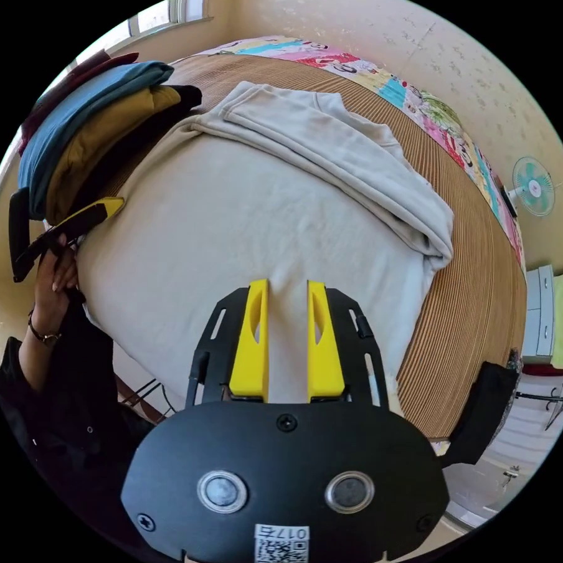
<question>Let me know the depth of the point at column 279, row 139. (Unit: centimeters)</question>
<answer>about 21.1 centimetres</answer>
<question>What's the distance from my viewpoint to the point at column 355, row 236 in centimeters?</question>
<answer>about 22.4 centimetres</answer>
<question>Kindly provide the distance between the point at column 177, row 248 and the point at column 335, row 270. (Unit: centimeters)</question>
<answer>about 19.5 centimetres</answer>
